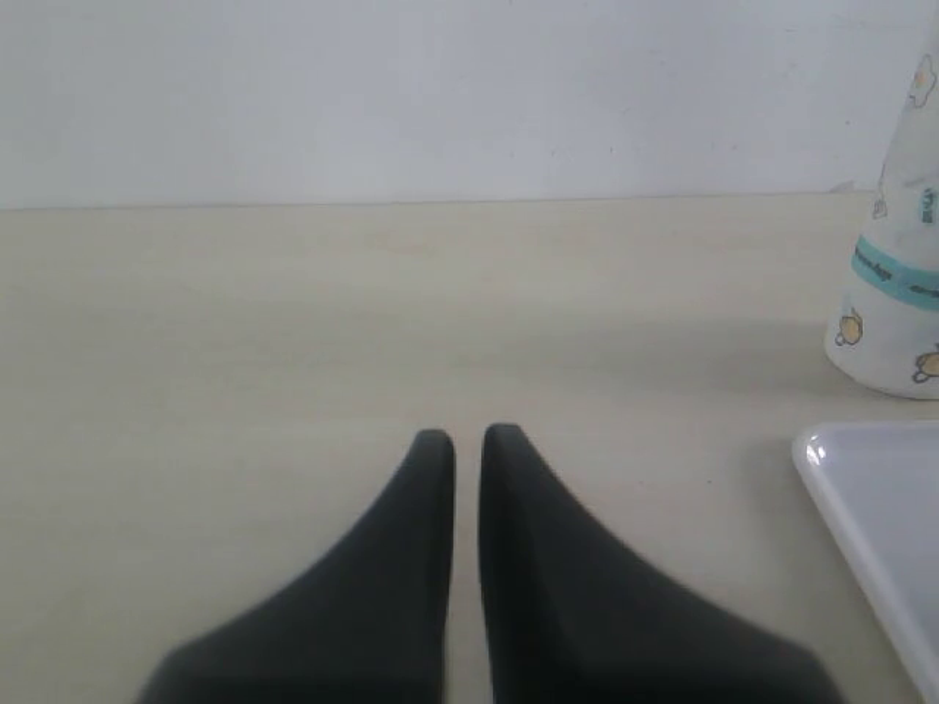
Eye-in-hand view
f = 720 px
remaining stroke from fingertips to the roll @ (x=894, y=295): 28.0 cm
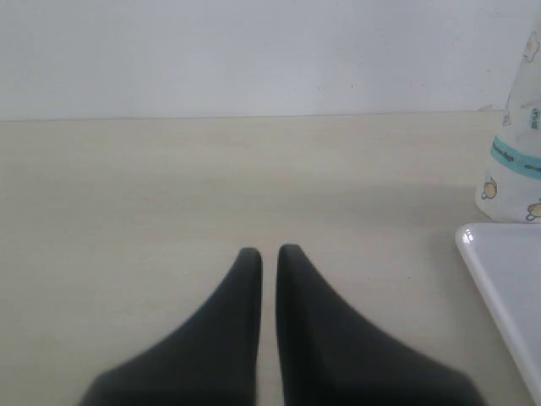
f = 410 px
remaining stroke from fingertips to the paper towel roll @ (x=516, y=161): 28.0 cm
